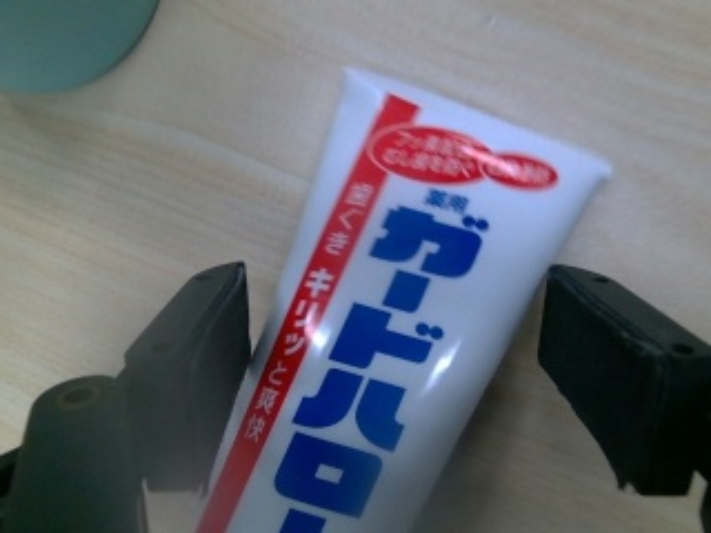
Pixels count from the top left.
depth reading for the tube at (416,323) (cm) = 10
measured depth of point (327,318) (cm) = 10
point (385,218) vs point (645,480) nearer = point (645,480)
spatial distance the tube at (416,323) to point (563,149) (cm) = 5
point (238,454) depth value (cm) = 10
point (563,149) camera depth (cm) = 10
